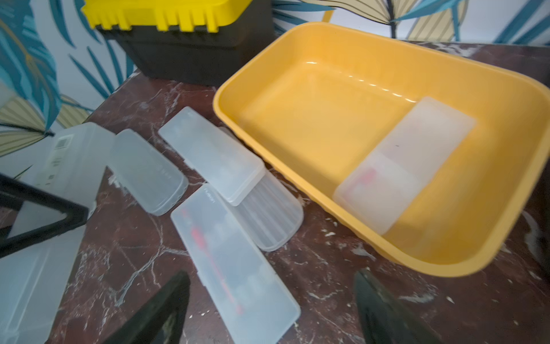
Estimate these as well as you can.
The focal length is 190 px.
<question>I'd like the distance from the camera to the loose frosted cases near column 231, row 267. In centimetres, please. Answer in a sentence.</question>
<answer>It's 22.9 centimetres away.</answer>
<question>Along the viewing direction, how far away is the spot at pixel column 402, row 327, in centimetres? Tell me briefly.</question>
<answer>6.1 centimetres, roughly.</answer>
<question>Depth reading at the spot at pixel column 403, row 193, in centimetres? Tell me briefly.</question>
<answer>Around 21.8 centimetres.</answer>
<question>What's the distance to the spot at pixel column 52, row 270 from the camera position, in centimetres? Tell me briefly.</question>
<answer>Approximately 17.3 centimetres.</answer>
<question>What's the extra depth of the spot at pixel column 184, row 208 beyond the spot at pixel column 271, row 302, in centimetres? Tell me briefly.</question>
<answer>Approximately 6.9 centimetres.</answer>
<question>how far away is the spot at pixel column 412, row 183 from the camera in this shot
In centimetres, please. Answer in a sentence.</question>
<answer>It's about 22.1 centimetres away.</answer>
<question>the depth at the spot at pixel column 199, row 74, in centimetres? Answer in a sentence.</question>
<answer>The spot at pixel column 199, row 74 sits about 41.2 centimetres away.</answer>
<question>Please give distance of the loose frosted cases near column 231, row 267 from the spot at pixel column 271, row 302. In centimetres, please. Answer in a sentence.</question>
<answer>I'd say 5.8 centimetres.</answer>
